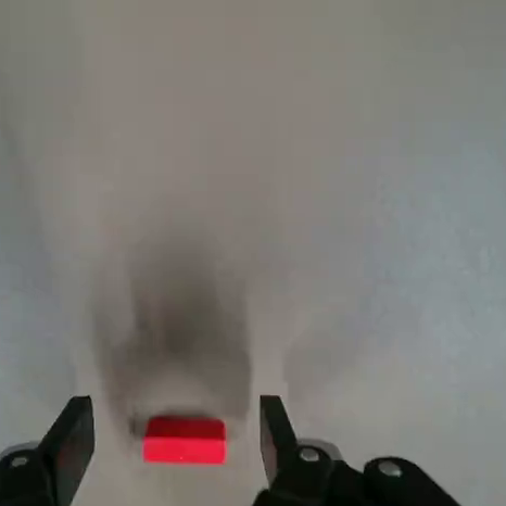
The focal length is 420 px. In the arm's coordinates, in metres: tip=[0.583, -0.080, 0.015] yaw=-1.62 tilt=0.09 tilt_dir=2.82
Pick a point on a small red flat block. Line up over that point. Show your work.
Small red flat block: pixel (185, 440)
Spot straight below the gripper: (181, 393)
Gap right in the picture ≈ 0.002 m
Gap up in the picture ≈ -0.014 m
Picture right, in the arm's axes = (cos(yaw), sin(yaw)) = (cos(-1.62), sin(-1.62)) = (-0.049, -0.999)
Picture up, in the arm's axes = (-sin(yaw), cos(yaw)) = (0.999, -0.049)
Move = gap right × picture right + gap up × picture up = 0.002 × (-0.049, -0.999) + (-0.014) × (0.999, -0.049) = (-0.014, -0.001) m
Target = tip + move = (0.583, -0.080) + (-0.014, -0.001) = (0.569, -0.081) m
Distance to move = √((-0.014)² + (-0.001)²) = 0.014 m
Lined up already (within 0.02 m)? 0.014 < 0.02, so yes
